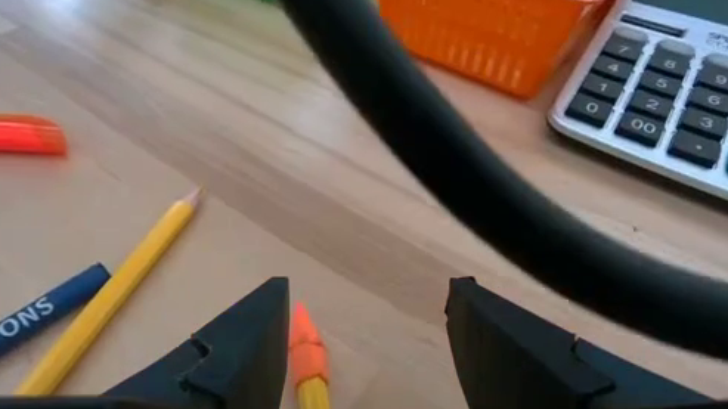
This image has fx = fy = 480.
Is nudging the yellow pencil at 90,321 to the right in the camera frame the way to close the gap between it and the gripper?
yes
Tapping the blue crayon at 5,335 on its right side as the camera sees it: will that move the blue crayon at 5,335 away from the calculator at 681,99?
yes
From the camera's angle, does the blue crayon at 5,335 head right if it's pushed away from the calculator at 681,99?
no
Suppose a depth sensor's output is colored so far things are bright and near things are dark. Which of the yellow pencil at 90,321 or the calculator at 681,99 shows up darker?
the yellow pencil
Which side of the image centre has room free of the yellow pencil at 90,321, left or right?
right
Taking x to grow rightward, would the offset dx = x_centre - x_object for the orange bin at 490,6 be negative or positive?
negative
